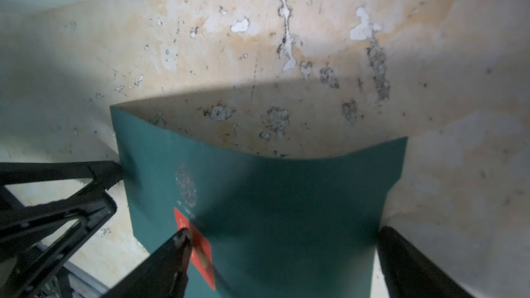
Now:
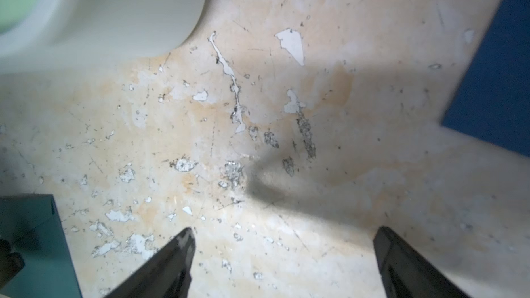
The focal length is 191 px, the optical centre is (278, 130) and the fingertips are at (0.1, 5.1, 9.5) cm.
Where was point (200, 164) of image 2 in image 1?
[238, 111]
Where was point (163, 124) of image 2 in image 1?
[195, 65]
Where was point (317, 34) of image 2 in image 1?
out of view
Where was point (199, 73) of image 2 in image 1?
out of view
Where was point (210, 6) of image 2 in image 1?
out of view
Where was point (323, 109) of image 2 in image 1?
[408, 31]
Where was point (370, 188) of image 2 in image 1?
[465, 139]
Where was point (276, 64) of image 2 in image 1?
out of view
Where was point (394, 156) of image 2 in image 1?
[509, 95]
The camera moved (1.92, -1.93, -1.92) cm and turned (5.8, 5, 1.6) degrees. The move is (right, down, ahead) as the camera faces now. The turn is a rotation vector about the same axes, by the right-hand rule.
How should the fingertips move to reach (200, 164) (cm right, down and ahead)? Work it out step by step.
In image 1: (238, 111)
Lens distortion: small, but non-square pixels can throw off triangulation
Depth ≈ 12.7 cm
Right of the camera ≈ -5.2 cm
Down from the camera ≈ 2.1 cm
Offset = (right, down, depth) - fingertips = (-5.2, 2.1, 12.7) - (0.1, 5.1, 9.5) = (-5.3, -3.0, 3.2) cm
If I closed now, would that point be between the fingertips? no
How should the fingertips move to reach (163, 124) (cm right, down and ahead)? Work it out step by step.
In image 1: (195, 65)
Lens distortion: small, but non-square pixels can throw off triangulation
Depth ≈ 13.0 cm
Right of the camera = (x - centre x) · depth / focal length = (163 - 278) · 13.0 / 191 = -7.8 cm
Down from the camera = (y - centre y) · depth / focal length = (124 - 130) · 13.0 / 191 = -0.4 cm
Offset = (right, down, depth) - fingertips = (-7.8, -0.4, 13.0) - (0.1, 5.1, 9.5) = (-7.9, -5.5, 3.5) cm
If I closed now, would that point be between the fingertips? no
